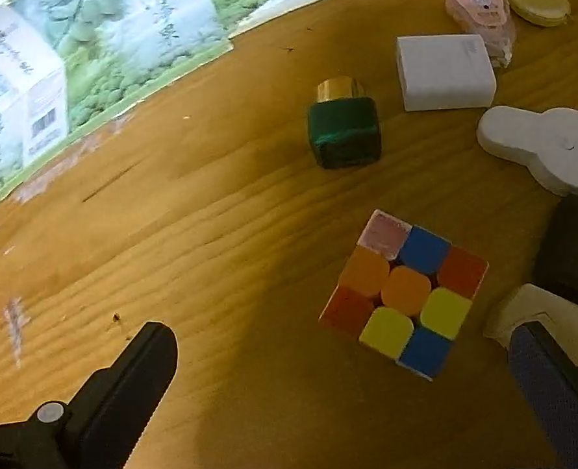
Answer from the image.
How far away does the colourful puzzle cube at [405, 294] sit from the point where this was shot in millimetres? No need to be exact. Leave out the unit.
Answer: 154
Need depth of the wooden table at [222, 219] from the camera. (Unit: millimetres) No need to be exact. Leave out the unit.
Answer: 240
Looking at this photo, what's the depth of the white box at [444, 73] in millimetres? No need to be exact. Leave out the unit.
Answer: 204
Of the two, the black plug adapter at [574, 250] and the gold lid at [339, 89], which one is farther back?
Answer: gold lid
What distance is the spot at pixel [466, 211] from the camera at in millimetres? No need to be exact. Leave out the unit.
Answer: 209
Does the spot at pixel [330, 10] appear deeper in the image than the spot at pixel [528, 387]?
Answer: Yes
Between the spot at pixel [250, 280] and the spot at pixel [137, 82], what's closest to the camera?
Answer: spot at pixel [250, 280]
